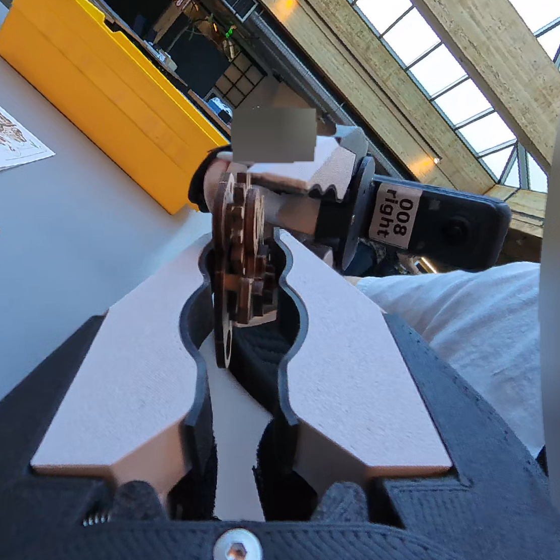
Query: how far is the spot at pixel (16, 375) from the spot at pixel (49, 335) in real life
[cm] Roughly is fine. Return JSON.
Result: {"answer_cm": 3}
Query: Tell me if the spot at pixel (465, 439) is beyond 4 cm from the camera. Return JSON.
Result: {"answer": true}
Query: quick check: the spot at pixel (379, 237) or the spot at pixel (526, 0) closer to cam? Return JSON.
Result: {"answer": "spot at pixel (379, 237)"}
